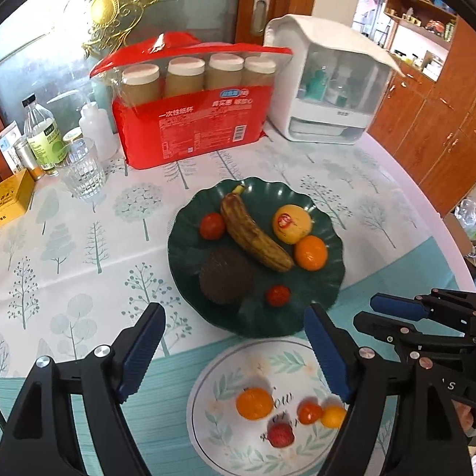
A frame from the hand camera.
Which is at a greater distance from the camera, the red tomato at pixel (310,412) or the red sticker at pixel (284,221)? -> The red sticker is the more distant one.
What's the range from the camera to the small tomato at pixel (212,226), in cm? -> I'd say 29.4 cm.
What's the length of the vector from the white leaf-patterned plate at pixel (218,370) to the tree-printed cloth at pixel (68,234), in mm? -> Approximately 311 mm.
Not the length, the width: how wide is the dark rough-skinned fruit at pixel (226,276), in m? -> I'd put it at 0.059 m.
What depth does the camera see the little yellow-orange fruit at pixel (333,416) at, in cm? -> Roughly 18.8 cm from the viewpoint.
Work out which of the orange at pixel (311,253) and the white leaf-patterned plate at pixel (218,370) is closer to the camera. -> The white leaf-patterned plate is nearer.
